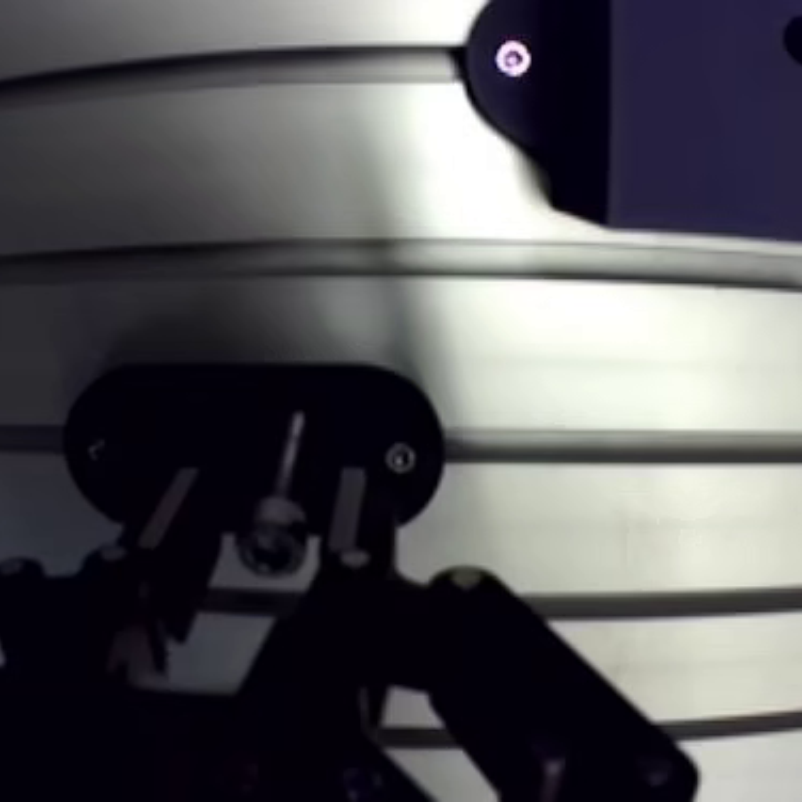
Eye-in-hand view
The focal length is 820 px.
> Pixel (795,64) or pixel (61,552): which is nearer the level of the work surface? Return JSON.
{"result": "pixel (61,552)"}
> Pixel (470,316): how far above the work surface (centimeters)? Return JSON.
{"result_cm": 0}
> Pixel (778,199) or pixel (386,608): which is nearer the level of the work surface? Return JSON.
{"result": "pixel (778,199)"}
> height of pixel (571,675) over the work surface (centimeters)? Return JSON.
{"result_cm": 12}
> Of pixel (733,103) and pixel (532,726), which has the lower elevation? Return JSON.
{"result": "pixel (733,103)"}
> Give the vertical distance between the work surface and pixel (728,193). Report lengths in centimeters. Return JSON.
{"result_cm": 7}
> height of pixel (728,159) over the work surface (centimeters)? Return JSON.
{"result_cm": 7}
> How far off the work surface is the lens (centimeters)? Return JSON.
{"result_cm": 21}
